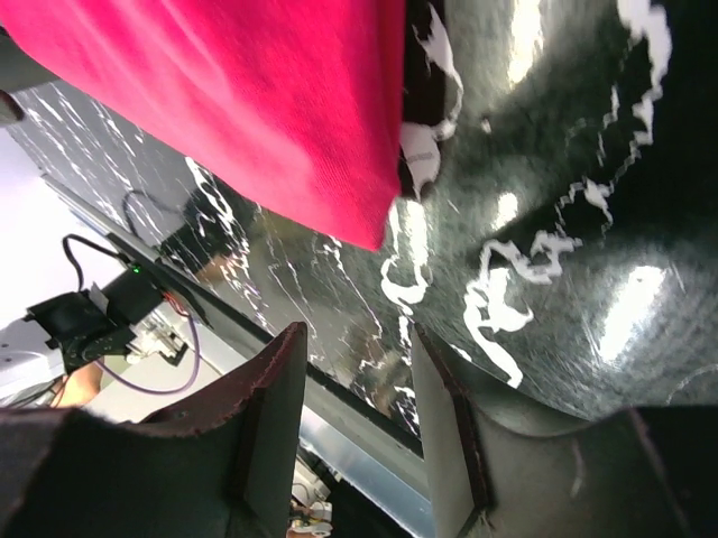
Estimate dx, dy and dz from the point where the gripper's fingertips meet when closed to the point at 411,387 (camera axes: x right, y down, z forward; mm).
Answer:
(29, 46, 103)

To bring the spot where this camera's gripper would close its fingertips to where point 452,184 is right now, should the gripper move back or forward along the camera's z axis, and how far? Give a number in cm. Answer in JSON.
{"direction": "back", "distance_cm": 3.0}

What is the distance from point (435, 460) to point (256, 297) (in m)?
0.259

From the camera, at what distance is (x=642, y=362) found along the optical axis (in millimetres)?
119

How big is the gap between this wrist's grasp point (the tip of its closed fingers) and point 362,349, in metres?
0.115

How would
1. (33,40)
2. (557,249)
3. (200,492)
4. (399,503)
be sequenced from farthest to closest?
(399,503)
(33,40)
(557,249)
(200,492)

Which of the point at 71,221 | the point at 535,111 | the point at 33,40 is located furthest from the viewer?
the point at 71,221

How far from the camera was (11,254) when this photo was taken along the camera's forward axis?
2.378 ft

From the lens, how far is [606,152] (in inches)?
3.36

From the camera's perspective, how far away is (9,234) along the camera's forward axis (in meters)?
0.708

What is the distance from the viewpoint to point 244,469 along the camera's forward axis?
7.1 cm

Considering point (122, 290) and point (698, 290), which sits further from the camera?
point (122, 290)

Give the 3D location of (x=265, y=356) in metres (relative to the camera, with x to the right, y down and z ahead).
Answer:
(-0.025, 0.021, 0.110)

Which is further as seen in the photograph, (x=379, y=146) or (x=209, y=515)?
(x=379, y=146)

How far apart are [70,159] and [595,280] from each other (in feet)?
1.656

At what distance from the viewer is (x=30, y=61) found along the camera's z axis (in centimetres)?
23.5

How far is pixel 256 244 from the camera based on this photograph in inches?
10.02

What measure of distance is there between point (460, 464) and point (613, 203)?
6.2 cm

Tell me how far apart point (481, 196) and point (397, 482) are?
453 mm

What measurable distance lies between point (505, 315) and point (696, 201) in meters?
0.071

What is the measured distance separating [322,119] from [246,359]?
528mm

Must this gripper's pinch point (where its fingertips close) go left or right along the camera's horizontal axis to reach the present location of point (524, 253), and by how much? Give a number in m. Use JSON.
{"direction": "right", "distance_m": 0.046}

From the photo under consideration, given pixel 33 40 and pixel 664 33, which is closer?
pixel 664 33

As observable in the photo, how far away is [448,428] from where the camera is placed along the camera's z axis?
88 mm

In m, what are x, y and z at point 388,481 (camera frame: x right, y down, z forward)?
(0.030, 0.250, 0.526)

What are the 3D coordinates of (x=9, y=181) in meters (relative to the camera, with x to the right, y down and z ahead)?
(-0.550, -0.144, 0.674)

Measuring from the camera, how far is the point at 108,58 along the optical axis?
0.506 ft
